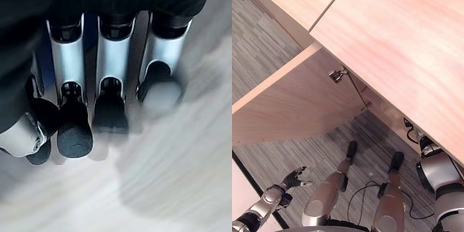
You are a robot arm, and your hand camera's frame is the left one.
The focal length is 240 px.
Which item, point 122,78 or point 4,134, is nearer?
point 4,134

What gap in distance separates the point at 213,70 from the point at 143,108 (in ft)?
0.124

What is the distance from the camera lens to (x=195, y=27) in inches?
5.71

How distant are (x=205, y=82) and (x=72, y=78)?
0.068m

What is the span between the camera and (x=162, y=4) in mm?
92

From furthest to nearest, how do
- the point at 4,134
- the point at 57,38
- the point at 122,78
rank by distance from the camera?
the point at 122,78 → the point at 57,38 → the point at 4,134

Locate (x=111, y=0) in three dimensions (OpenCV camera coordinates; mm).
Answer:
(-2, -38, 86)

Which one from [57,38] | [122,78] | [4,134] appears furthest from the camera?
[122,78]

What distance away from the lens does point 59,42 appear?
11.2cm

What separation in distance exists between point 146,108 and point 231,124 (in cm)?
4.0

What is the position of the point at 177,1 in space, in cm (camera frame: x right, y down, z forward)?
(2.0, -3.8, 9.3)

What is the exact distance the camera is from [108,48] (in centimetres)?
12.4

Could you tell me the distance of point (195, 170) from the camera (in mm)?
137

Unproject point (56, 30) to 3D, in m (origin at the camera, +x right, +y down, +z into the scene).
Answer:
(-0.025, -0.036, 0.105)

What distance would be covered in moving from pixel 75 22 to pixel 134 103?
0.061 meters

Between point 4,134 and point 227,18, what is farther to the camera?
point 227,18

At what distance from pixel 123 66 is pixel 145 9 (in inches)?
1.59

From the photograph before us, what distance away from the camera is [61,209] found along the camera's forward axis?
0.160 metres

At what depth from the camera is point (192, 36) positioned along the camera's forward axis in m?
0.145

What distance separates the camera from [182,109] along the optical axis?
0.142 metres

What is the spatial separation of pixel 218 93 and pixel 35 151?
0.095 metres

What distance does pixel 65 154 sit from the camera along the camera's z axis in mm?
121
